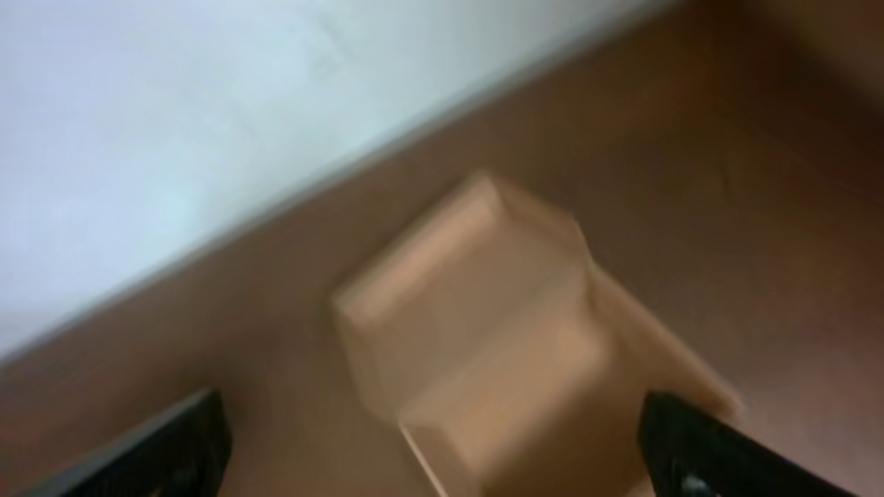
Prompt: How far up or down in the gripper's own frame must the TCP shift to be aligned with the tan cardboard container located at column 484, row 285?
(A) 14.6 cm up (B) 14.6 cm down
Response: B

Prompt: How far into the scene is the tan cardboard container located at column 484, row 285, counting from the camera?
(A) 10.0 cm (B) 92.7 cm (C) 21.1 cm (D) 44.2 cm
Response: D

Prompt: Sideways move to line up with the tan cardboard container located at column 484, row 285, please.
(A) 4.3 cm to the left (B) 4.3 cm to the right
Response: B

